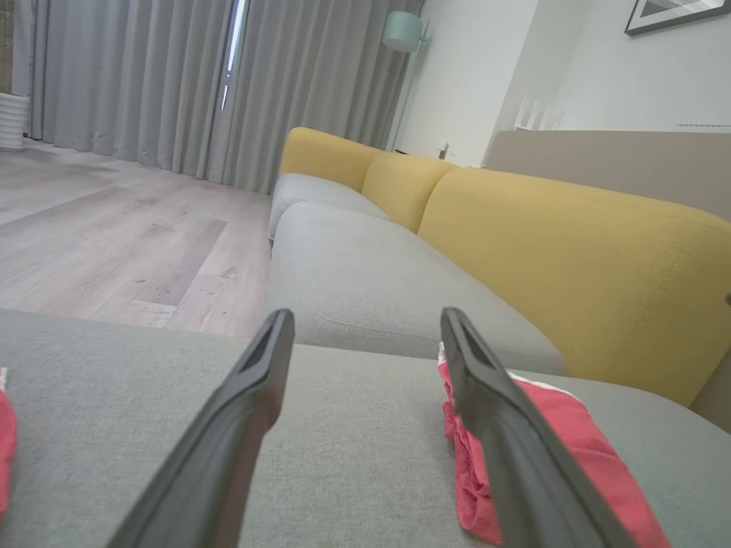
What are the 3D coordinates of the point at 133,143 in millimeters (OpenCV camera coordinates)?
(-1930, -1089, 3101)

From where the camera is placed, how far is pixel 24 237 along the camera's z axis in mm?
1268

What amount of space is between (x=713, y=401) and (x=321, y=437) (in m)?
0.927

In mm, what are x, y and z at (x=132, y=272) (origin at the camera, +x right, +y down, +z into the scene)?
(-791, -4, 1255)

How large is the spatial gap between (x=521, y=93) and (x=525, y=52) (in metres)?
0.171

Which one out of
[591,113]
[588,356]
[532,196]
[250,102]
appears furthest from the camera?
[250,102]

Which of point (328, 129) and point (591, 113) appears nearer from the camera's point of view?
point (591, 113)

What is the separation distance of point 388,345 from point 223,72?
10.799ft

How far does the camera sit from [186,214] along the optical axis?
82.38 inches

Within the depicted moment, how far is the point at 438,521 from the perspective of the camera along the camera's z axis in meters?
0.224

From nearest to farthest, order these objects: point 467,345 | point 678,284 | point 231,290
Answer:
1. point 467,345
2. point 678,284
3. point 231,290

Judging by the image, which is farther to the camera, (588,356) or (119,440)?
(588,356)

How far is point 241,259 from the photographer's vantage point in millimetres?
1676

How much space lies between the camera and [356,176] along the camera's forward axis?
2.727 m

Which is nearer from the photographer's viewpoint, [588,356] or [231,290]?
[588,356]

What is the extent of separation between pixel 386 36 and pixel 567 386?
3.085 metres

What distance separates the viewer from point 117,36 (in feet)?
9.350

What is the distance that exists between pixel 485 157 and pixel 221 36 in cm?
246.3

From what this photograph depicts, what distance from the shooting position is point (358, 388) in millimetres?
346

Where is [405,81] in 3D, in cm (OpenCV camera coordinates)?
(35.6, -171.1, 337.7)

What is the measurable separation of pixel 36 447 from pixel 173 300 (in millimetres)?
1046

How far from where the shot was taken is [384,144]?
3.560 m

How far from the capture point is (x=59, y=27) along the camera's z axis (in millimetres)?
2715
